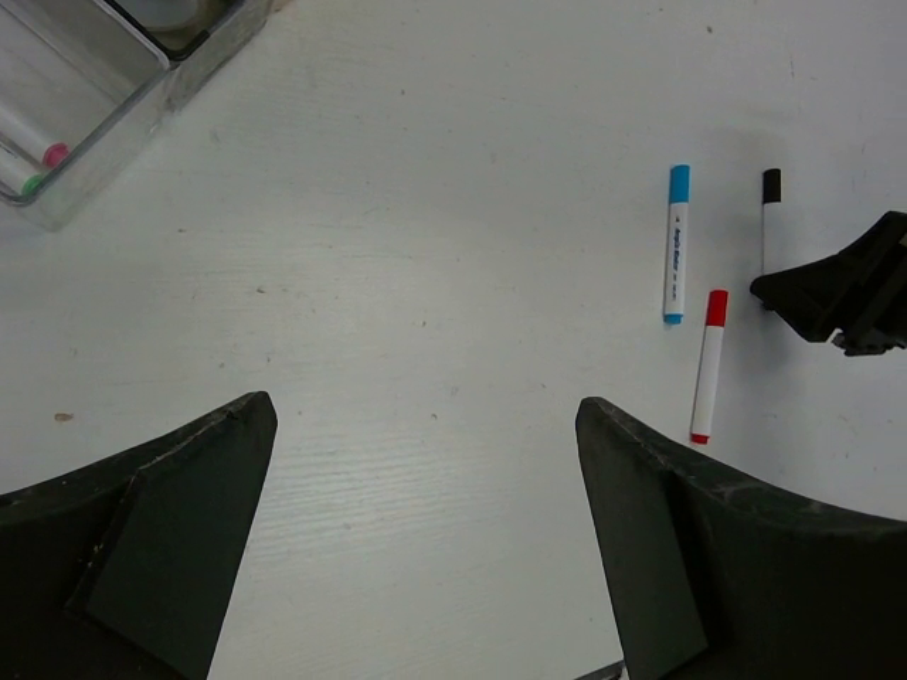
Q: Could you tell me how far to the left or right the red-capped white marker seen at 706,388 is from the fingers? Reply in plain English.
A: Maybe 21.0 cm right.
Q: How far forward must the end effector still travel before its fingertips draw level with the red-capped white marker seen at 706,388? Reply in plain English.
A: Approximately 16.8 cm.
